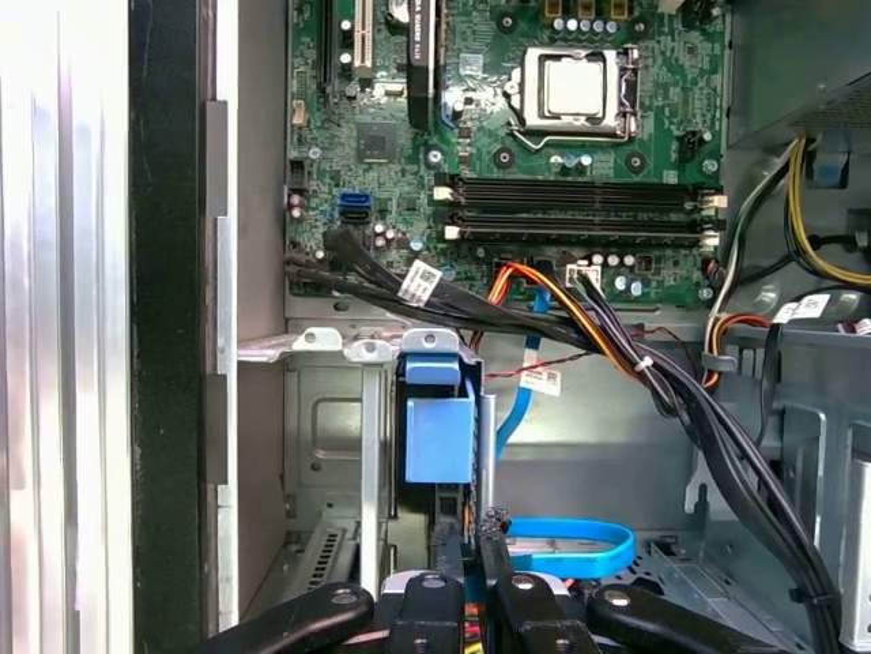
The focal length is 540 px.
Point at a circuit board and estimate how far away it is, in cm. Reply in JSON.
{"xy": [351, 139], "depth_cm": 29.7}
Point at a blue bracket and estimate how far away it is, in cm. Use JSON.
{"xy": [603, 564], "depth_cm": 16.4}
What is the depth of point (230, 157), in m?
0.15
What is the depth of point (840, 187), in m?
0.32
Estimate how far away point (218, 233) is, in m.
0.15
